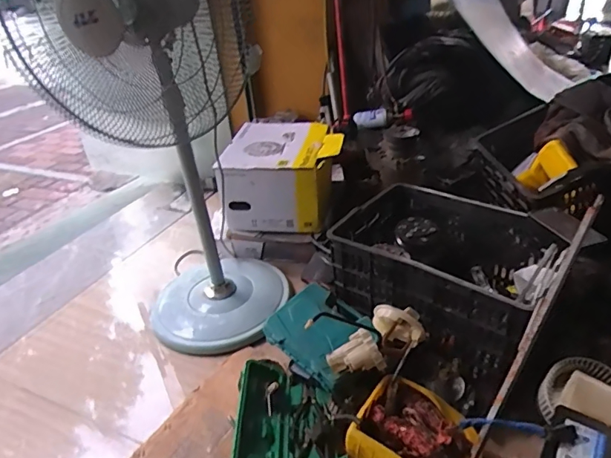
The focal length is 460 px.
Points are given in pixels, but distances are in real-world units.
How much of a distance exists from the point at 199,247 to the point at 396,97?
2.897 feet

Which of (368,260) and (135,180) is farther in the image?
(135,180)

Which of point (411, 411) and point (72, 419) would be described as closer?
point (411, 411)

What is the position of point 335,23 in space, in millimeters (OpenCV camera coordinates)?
(111, -767, 1685)

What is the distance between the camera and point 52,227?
2.107 meters

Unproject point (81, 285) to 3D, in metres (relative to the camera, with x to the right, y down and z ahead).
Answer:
(-0.710, 0.178, 1.453)

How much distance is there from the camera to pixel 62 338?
135.5 cm

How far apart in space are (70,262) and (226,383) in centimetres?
83.8

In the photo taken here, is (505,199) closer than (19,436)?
No

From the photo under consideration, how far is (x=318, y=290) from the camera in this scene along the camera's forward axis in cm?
115.8

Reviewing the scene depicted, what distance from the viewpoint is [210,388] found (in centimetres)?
105.7

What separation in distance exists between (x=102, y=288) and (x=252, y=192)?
594 mm

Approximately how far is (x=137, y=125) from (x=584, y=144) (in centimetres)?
121.2

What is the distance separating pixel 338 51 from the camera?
171.6 cm

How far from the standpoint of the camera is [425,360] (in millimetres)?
1076

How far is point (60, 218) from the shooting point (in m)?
2.194

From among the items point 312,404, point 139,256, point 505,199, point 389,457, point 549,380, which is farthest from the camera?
point 139,256

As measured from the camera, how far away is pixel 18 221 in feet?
7.445

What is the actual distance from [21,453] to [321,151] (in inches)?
41.10

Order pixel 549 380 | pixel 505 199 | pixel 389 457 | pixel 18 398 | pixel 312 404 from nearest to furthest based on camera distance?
pixel 389 457 → pixel 549 380 → pixel 312 404 → pixel 18 398 → pixel 505 199

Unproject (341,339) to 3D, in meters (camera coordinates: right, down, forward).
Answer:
(0.079, 0.244, 1.013)

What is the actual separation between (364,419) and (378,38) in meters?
1.361

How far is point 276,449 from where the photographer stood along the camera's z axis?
899 millimetres
